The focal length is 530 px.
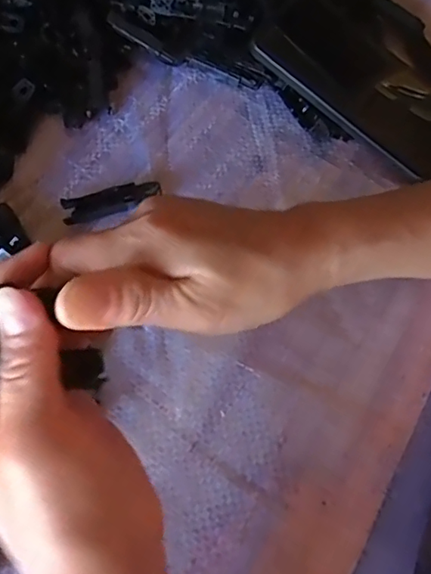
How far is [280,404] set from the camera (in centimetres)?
31.2

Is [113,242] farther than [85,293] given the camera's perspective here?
Yes

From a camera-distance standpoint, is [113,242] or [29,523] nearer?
[29,523]

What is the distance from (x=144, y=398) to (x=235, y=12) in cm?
28.4

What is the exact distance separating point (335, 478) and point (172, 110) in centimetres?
27.3

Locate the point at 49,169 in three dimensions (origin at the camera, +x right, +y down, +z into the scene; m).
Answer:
(-0.117, -0.085, 0.372)

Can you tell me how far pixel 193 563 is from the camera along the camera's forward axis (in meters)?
0.286

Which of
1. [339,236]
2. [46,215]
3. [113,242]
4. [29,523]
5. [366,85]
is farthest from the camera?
[366,85]

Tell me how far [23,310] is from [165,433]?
0.143 m

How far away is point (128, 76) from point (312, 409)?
11.22 inches

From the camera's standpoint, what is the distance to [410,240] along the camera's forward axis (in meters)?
0.248

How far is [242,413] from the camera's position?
0.312m

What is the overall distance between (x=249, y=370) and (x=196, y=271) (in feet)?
0.421

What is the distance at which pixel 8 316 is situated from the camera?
19.4cm

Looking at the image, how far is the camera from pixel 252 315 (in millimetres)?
221

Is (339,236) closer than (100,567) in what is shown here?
No

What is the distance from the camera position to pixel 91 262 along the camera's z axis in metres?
0.214

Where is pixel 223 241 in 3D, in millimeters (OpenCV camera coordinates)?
(3, -19, 211)

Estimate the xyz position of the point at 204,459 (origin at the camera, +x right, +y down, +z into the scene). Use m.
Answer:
(-0.005, 0.090, 0.304)

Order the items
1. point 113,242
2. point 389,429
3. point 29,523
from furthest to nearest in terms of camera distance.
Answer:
point 389,429 > point 113,242 > point 29,523

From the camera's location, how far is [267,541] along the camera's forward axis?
28.6 centimetres

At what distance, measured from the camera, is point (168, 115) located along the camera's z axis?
0.391 meters

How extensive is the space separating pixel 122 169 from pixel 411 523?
0.284 metres
